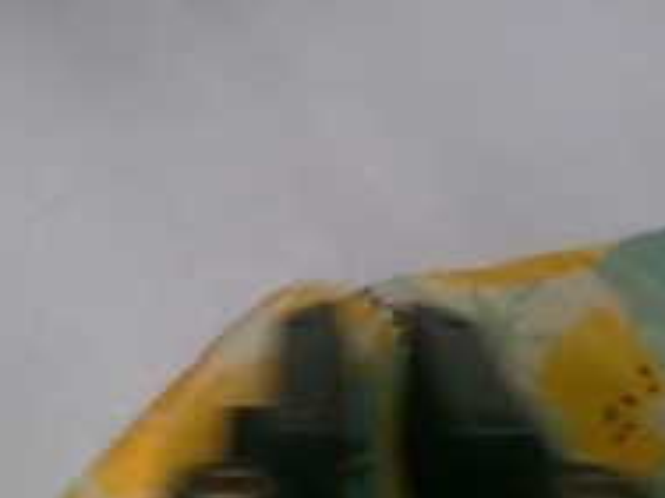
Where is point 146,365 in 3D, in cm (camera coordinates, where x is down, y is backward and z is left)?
(2.1, -13.6, 3.3)

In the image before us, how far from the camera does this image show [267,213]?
152 mm

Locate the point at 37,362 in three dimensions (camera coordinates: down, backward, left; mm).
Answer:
(21, -137, 54)

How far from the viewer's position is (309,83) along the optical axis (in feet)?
0.56

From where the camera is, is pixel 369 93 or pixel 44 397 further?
pixel 369 93

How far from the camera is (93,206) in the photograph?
156 millimetres

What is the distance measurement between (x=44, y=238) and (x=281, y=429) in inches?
3.85

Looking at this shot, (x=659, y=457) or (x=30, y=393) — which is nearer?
(x=659, y=457)

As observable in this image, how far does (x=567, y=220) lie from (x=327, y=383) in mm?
83

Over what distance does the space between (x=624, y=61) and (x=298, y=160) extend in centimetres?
7.2

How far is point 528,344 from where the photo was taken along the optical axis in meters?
0.11

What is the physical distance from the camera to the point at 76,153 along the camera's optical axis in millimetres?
164

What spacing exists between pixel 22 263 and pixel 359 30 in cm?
9.0

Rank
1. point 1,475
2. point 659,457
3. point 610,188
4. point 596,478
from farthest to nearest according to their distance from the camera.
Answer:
point 610,188
point 1,475
point 659,457
point 596,478

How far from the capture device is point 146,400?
0.13 meters

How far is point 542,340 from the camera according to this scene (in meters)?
0.11

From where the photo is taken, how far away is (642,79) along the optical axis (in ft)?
0.54

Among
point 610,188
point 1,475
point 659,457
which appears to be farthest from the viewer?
point 610,188

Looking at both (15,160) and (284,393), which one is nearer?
(284,393)

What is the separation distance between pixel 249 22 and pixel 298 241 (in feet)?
0.20

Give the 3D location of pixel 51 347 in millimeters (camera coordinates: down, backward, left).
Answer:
(18, -139, 52)

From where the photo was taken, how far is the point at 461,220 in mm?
148

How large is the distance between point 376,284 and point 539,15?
0.08 metres
